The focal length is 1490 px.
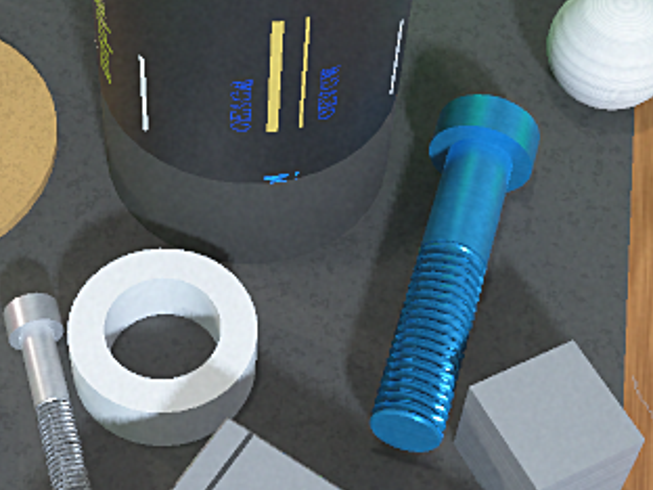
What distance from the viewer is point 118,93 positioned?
1.329 ft

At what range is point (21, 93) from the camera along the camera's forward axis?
0.469 metres

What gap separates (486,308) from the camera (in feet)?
1.441

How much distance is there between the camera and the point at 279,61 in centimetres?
36.8

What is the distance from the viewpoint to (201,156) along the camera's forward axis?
1.318 ft

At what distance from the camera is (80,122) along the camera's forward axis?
1.537 ft

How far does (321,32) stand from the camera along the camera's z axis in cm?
36.4
